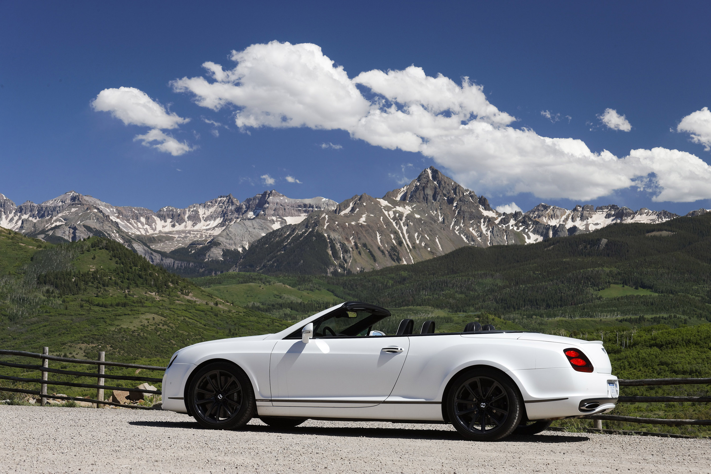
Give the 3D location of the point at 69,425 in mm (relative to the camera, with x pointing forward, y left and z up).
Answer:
(8734, 4158, -2745)

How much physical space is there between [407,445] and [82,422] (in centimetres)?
516

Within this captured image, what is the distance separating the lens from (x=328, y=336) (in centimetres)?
829

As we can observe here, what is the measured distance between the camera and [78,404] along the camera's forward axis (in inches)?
611

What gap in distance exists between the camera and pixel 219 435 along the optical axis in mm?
7531

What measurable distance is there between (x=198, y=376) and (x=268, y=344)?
1.13m

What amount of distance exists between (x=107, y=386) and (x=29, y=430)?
7834mm

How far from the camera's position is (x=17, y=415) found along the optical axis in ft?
34.1

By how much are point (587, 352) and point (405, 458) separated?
277 centimetres

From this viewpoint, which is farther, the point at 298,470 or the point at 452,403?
the point at 452,403

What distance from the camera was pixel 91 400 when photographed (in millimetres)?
14602

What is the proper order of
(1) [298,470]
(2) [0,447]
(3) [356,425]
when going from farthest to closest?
(3) [356,425] > (2) [0,447] > (1) [298,470]

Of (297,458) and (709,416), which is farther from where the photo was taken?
(709,416)

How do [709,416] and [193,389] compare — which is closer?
[193,389]

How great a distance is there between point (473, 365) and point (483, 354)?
19 cm

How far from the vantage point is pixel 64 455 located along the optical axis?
630cm

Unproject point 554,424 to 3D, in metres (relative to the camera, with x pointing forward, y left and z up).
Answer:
(10.42, -3.45, -3.25)

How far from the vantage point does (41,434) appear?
773 cm

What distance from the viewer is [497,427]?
290 inches

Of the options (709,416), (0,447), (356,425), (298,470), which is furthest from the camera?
(709,416)

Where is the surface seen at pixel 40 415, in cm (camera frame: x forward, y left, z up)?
(1044, 548, -311)

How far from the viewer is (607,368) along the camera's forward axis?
7.63m

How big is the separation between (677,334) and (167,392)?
84330mm
